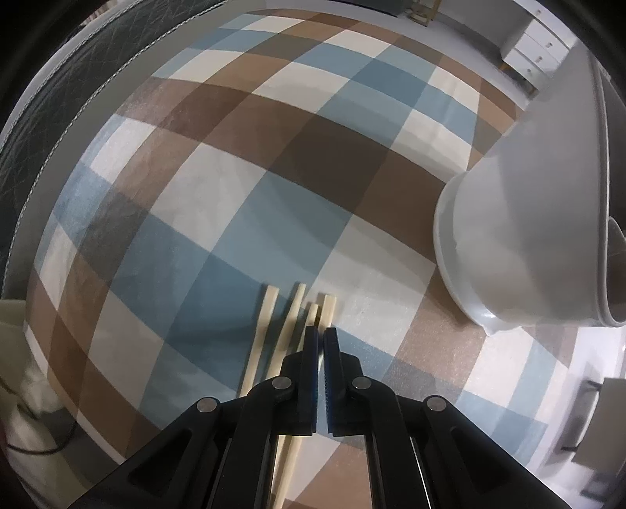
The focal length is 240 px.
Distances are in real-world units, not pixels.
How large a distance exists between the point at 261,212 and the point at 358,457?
167 mm

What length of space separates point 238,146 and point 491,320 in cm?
20.0

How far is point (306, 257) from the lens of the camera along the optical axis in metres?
0.137

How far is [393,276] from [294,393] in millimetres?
91

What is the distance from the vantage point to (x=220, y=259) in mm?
134

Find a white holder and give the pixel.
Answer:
[528, 235]

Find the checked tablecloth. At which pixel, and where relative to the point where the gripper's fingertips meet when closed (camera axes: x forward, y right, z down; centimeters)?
(273, 196), offset (1.3, -2.9, -8.3)

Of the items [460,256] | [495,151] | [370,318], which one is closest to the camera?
[495,151]

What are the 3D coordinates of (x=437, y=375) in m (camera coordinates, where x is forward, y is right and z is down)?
(0.131, 0.076, 0.066)

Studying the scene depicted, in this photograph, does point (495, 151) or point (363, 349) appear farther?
point (363, 349)

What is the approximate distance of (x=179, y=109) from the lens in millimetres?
151

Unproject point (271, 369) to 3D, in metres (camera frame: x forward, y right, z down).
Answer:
(0.124, -0.026, 0.053)

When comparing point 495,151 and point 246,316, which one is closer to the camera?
point 495,151

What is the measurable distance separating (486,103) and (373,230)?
246mm

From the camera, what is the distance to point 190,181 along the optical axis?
0.461ft

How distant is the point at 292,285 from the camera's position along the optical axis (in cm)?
13.4

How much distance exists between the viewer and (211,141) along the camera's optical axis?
14.6 cm

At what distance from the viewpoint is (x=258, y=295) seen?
5.20 inches

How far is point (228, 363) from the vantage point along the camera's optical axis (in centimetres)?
12.5
